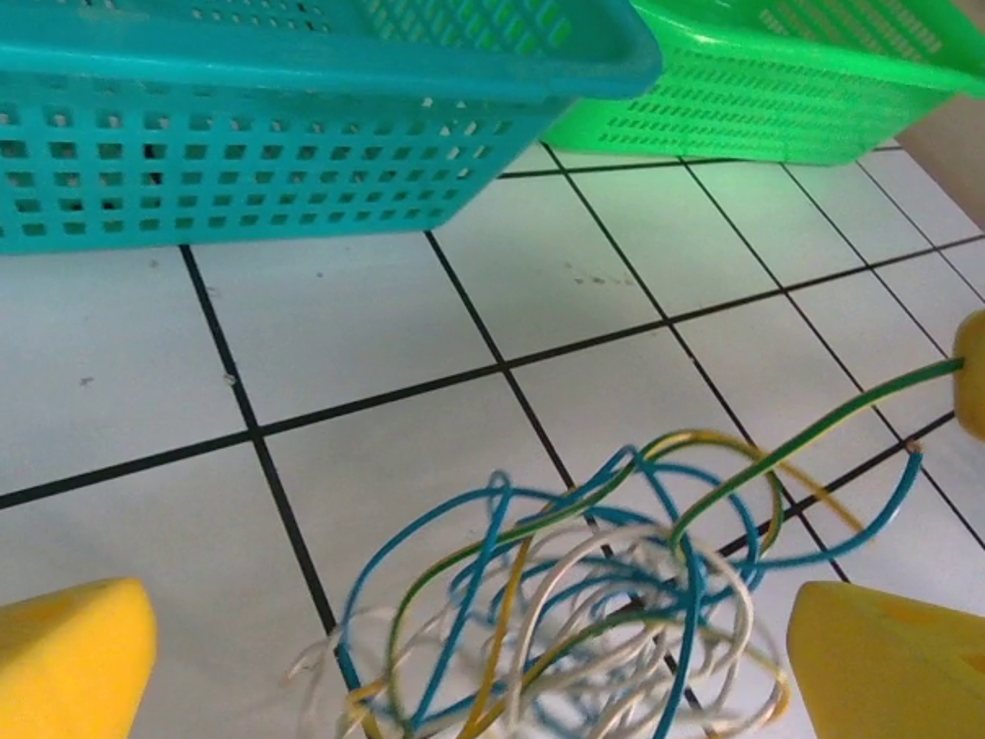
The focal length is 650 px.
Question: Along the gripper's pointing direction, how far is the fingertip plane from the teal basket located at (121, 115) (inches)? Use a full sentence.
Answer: Along the gripper's pointing direction, the teal basket located at (121, 115) lies ahead of the fingertips by 3.9 inches.

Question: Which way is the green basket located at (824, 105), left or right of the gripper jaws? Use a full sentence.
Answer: Compared with the jaws, the green basket located at (824, 105) is off to the right.

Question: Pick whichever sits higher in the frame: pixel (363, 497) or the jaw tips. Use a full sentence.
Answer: Pixel (363, 497) is higher in the frame.

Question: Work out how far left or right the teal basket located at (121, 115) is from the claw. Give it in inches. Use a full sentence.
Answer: The off-center distance of the teal basket located at (121, 115) from the gripper centerline is 3.3 inches left.

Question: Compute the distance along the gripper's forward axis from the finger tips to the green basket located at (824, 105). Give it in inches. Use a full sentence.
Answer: In the pointing direction, the distance still to close between the jaws and the green basket located at (824, 105) is 12.9 inches.

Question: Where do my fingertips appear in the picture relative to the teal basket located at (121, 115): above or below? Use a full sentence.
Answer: In the picture, the fingertips are below the teal basket located at (121, 115).

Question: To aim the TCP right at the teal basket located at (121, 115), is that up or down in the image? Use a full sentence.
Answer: In the camera picture, the jaws need to travel toward the teal basket located at (121, 115) by going up.

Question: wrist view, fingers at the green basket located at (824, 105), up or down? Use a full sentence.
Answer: Judging by the wrist camera, the tool tip reaches alignment with the green basket located at (824, 105) by moving up.

